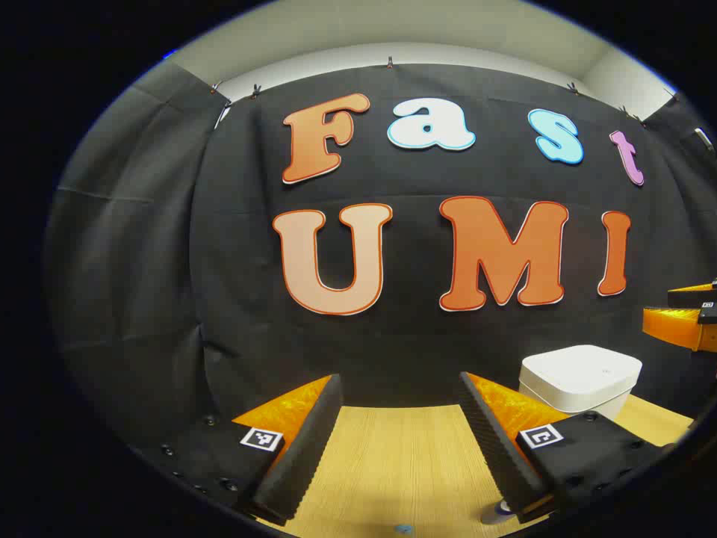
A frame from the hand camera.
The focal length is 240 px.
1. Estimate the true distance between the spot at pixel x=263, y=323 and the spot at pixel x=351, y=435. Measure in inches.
about 18.8 inches
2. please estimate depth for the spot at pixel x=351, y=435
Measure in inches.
about 20.4 inches
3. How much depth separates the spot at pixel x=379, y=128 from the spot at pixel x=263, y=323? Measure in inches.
about 4.7 inches
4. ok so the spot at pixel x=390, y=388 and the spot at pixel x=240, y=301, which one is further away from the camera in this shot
the spot at pixel x=240, y=301
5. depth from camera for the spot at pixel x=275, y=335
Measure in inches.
about 28.4 inches
